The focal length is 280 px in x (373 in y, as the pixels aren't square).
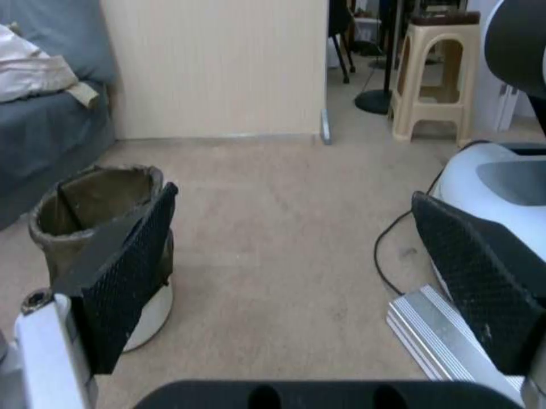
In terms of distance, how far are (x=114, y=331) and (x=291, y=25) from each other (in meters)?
1.47

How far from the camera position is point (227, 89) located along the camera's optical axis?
1492 millimetres

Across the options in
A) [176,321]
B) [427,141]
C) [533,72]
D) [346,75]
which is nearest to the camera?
[533,72]

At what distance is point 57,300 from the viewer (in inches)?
2.57

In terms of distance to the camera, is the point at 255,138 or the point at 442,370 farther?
the point at 255,138

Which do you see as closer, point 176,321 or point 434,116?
point 176,321

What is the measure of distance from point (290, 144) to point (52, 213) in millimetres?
1063

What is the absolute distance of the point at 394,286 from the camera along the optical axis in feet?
2.41

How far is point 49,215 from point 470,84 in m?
1.64

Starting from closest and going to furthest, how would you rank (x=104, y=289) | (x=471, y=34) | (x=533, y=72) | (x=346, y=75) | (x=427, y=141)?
(x=104, y=289)
(x=533, y=72)
(x=471, y=34)
(x=427, y=141)
(x=346, y=75)

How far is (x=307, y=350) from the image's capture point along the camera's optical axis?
608 mm

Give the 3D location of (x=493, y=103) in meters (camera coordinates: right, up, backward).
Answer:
(1.179, 0.408, -1.497)

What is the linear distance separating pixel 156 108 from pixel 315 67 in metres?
0.89

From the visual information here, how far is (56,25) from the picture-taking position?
1.26 metres

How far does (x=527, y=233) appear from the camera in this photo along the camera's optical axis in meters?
0.49

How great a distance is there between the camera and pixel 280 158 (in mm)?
1350

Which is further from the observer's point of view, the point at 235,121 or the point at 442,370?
the point at 235,121

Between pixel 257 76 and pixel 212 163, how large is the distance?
0.43 meters

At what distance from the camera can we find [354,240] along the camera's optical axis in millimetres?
885

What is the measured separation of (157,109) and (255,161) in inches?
25.24

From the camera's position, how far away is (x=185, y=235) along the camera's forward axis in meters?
0.94

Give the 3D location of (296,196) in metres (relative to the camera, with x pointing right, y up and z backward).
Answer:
(0.084, 0.022, -1.089)

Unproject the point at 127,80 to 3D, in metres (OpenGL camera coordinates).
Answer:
(-0.798, 0.502, -1.494)
